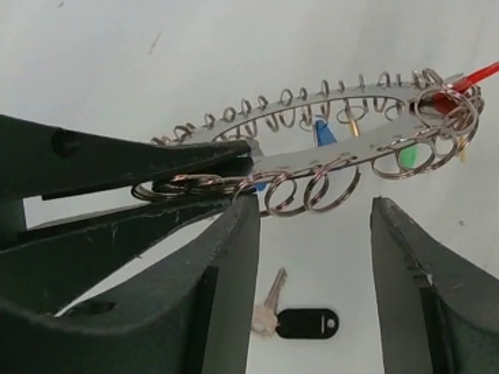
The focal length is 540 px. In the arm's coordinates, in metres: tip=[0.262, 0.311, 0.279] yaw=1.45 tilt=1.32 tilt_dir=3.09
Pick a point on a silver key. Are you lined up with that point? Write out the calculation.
Silver key: at (265, 321)
Going straight down, the gripper lands at: (418, 321)
Offset right in the image ≈ -0.113 m
Offset up in the image ≈ 0.003 m
Image right, in the arm's axes = (cos(yaw), sin(yaw)) = (cos(1.45), sin(1.45)) = (0.121, 0.993)
Image up, in the arm's axes = (-sin(yaw), cos(yaw)) = (-0.993, 0.121)
Move = offset right * image right + offset up * image up = -0.113 * (0.121, 0.993) + 0.003 * (-0.993, 0.121) = (-0.017, -0.112) m
New position = tip + move = (0.262, 0.311) + (-0.017, -0.112) = (0.245, 0.199) m
Distance to move = sqrt((-0.017)^2 + (-0.112)^2) = 0.113 m
Lined up (within 0.02 m)? 0.113 >= 0.02, so no
